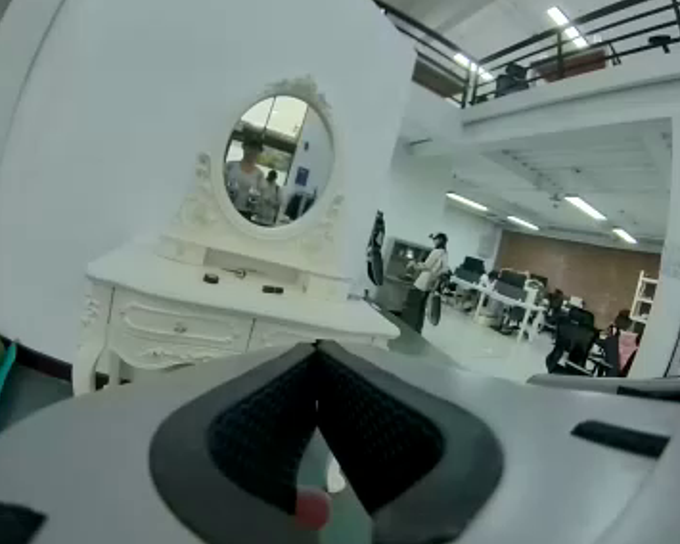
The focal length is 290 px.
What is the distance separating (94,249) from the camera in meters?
0.957

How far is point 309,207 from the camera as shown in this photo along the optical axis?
1247mm

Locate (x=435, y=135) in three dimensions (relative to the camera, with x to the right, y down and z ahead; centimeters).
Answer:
(120.0, -160.9, 317.2)

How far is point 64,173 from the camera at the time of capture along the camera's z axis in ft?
2.682

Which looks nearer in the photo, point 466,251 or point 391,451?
point 391,451

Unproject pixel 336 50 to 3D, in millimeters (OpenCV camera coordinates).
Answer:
(-1, -982, 1050)

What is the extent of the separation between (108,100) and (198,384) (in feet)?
4.292

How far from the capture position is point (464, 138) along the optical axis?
3148mm

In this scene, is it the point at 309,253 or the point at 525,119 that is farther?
the point at 525,119

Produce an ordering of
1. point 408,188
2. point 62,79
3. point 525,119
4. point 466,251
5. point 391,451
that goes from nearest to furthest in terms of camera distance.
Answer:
point 391,451 → point 62,79 → point 525,119 → point 408,188 → point 466,251

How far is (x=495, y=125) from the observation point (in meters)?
2.719

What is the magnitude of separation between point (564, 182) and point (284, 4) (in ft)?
15.176

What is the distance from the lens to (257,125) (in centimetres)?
106.0

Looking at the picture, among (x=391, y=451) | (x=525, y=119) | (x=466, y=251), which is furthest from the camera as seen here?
(x=466, y=251)

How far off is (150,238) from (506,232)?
6.179 m

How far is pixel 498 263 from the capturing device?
5632mm

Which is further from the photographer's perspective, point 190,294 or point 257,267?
point 257,267

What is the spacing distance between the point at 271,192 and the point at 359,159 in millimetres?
430

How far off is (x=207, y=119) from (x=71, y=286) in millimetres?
925

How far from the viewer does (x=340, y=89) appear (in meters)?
1.112

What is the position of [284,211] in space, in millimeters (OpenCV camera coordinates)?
(-241, -257, 1220)

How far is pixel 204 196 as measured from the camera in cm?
102.7

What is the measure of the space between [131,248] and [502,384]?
3.718ft
